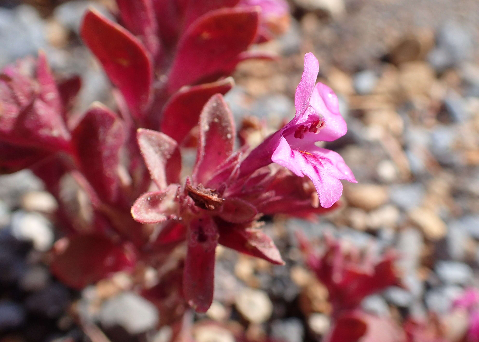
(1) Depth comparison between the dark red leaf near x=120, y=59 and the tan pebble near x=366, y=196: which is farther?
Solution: tan pebble
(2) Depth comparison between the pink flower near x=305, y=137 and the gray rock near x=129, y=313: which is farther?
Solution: gray rock
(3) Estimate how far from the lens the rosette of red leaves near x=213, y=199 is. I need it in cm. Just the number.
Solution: 4.6
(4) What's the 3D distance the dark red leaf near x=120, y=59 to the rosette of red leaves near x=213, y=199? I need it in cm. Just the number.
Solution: 1.8
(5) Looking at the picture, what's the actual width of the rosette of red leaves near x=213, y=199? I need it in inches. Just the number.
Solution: 0.5
